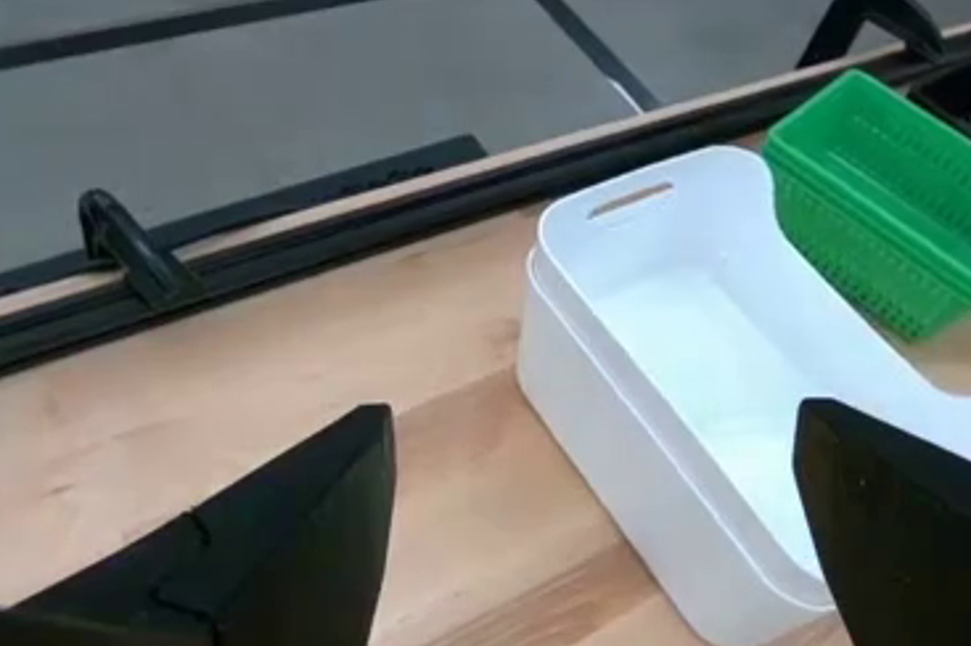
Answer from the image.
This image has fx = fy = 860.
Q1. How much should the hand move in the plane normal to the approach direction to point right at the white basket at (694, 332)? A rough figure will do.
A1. 88 mm right and 129 mm down.

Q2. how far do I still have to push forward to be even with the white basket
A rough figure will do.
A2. 345 mm.

